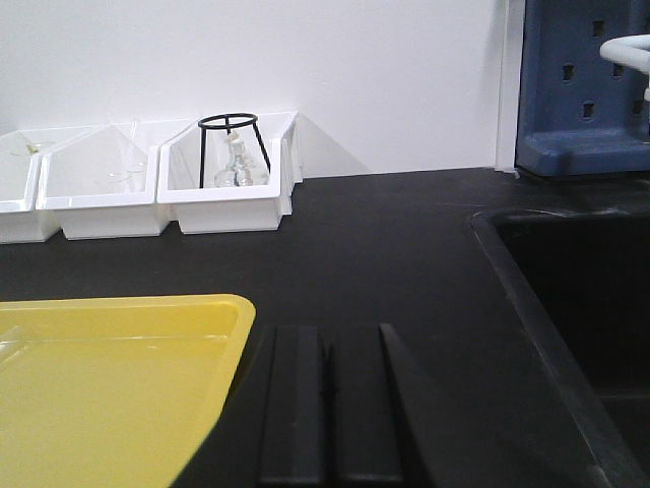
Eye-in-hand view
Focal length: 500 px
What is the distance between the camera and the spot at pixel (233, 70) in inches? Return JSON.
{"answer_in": 30.5}
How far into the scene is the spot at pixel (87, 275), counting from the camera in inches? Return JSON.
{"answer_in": 22.6}
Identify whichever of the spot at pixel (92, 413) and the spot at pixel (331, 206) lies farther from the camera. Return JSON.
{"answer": "spot at pixel (331, 206)"}
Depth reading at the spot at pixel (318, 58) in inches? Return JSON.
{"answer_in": 29.9}
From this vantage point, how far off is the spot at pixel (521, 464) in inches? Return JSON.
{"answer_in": 2.7}
